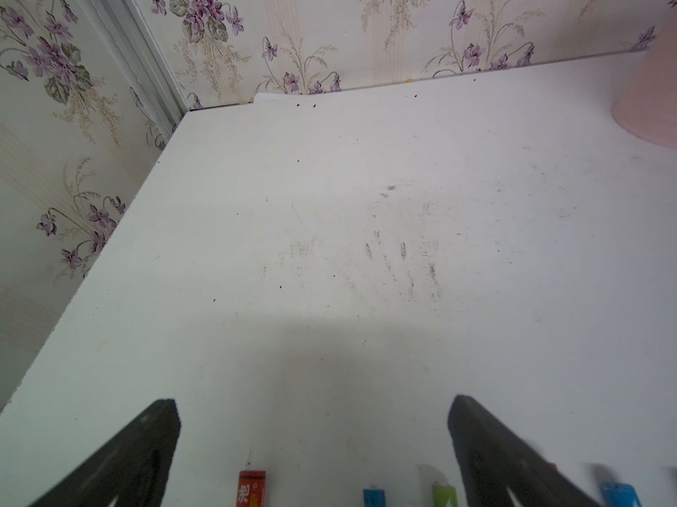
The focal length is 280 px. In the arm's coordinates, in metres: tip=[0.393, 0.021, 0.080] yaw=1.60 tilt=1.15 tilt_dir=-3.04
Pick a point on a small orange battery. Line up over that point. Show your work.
Small orange battery: pixel (253, 478)
Spot straight below the gripper: (341, 442)
Gap right in the picture ≈ -0.042 m
Gap up in the picture ≈ -0.014 m
Picture right, in the arm's axes = (cos(yaw), sin(yaw)) = (cos(1.60), sin(1.60)) = (-0.029, 1.000)
Picture up, in the arm's axes = (-sin(yaw), cos(yaw)) = (-1.000, -0.029)
Move = gap right × picture right + gap up × picture up = -0.042 × (-0.029, 1.000) + (-0.014) × (-1.000, -0.029) = (0.015, -0.042) m
New position = tip + move = (0.393, 0.021) + (0.015, -0.042) = (0.408, -0.021) m
Length of the move = √(0.015² + (-0.042)²) = 0.045 m
Lined up to begin with (within 0.02 m)? 0.045 ≥ 0.02, so no
